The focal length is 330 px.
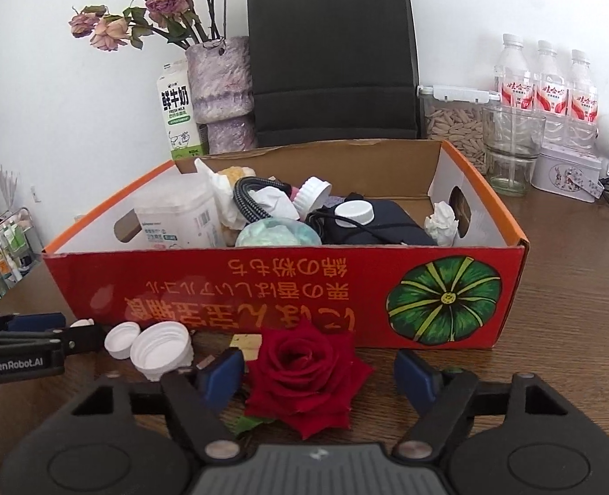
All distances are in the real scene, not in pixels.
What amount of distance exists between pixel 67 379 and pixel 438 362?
0.254 m

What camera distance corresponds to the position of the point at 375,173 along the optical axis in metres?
0.353

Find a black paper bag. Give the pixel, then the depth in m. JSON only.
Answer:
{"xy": [333, 59], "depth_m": 0.421}

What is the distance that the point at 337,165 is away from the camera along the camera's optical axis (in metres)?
0.356

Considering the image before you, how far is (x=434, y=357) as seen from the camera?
0.550ft

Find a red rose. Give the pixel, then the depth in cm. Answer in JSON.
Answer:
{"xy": [306, 381], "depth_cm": 13.2}

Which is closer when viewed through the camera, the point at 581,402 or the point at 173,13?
the point at 581,402

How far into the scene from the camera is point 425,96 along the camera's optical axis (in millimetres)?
397

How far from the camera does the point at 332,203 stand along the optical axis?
353 mm

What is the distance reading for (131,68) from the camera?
66.6 cm

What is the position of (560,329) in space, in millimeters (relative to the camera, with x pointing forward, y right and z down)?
(164, 170, 51)

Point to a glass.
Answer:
(511, 152)

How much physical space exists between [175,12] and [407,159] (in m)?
0.432

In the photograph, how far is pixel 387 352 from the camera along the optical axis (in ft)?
0.581

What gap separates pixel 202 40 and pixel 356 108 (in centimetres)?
29.6

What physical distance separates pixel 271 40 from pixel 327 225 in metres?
0.379

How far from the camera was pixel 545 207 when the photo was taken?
322 mm

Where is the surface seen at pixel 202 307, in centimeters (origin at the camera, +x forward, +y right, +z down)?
(18.6, -6.1, 3.5)

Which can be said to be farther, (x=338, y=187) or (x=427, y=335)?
(x=338, y=187)

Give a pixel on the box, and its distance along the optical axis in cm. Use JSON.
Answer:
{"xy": [276, 293], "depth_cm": 16.8}

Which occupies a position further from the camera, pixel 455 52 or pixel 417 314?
pixel 455 52
